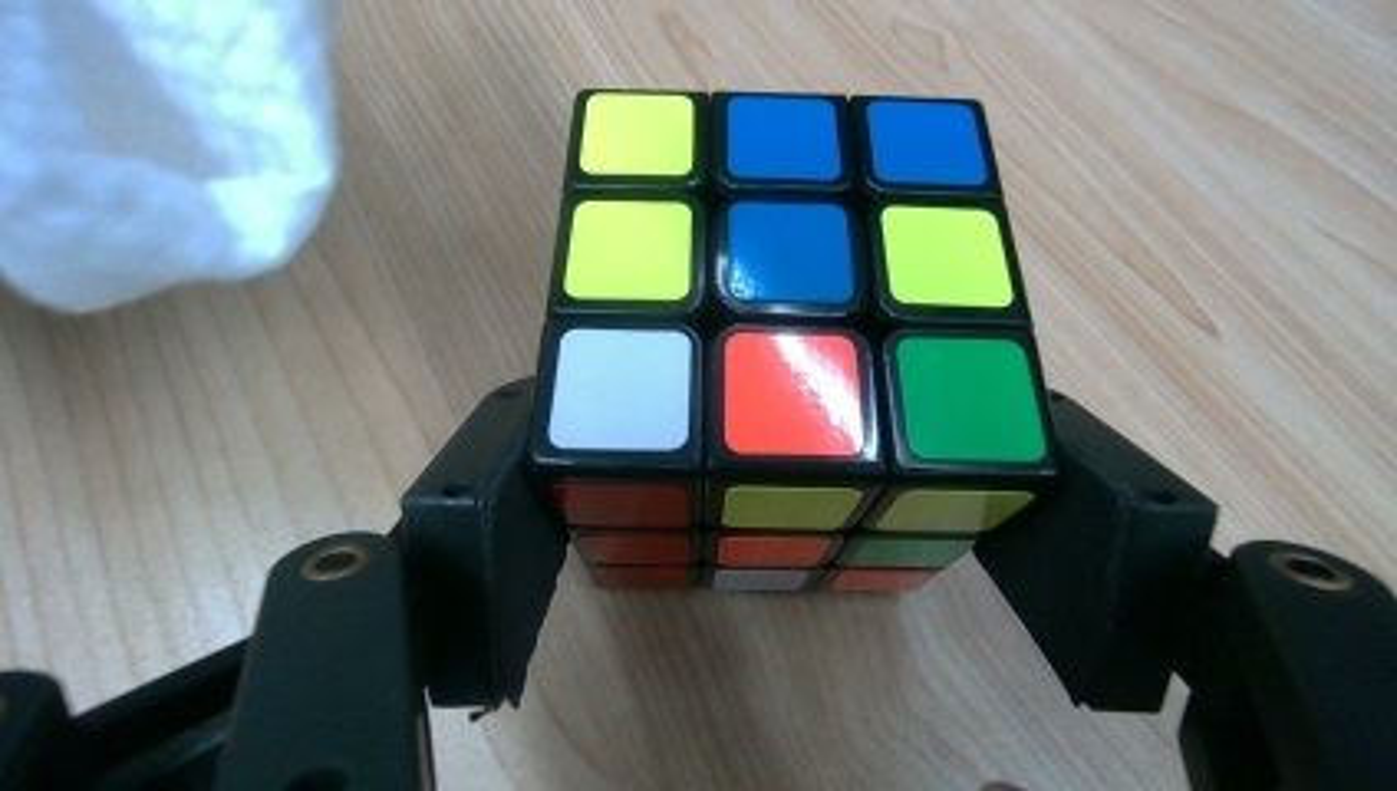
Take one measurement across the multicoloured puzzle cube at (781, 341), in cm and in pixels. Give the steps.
Physical size ≈ 4.8 cm
Opposite edges: (544, 336), (1031, 347)
Apparent size = √((1031 − 544)² + (347 − 336)²) = 487 px
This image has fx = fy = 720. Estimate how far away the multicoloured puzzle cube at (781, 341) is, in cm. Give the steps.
Distance from the camera = focal length × physical size / apparent size = 720 × 4.8 / 487 = 7.1 cm
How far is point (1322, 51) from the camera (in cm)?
20.1
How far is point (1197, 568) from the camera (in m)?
0.064
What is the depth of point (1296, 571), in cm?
6.1
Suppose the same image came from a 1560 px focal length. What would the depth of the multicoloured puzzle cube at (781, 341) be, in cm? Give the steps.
Distance from the camera = focal length × physical size / apparent size = 1560 × 4.8 / 487 = 15.4 cm
